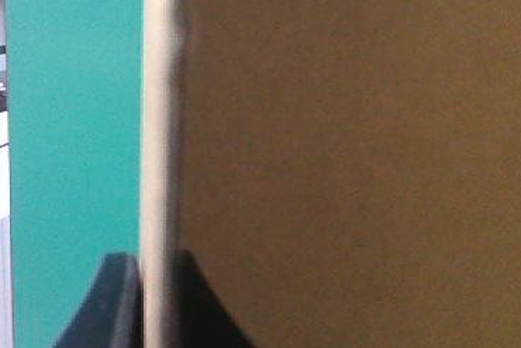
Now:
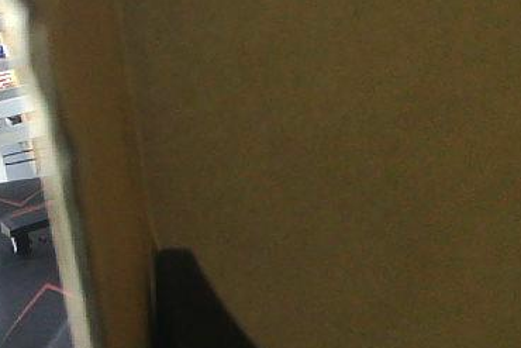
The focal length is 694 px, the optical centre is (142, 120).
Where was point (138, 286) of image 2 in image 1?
on the gripper
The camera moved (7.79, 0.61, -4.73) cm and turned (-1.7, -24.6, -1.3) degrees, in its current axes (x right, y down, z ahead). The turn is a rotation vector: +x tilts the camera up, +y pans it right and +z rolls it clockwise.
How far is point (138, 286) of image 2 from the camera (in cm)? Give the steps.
Same point in image 1: it moves with the camera, so can't triangulate
Estimated depth ≈ 10.3 cm
